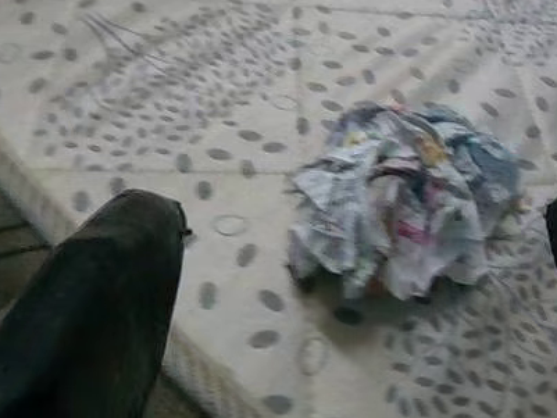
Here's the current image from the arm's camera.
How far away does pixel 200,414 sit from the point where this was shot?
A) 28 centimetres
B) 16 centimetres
B
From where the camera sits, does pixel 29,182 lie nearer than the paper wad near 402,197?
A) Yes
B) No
B
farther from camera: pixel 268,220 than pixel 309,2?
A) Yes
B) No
B
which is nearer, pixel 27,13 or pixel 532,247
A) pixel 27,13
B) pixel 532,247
B
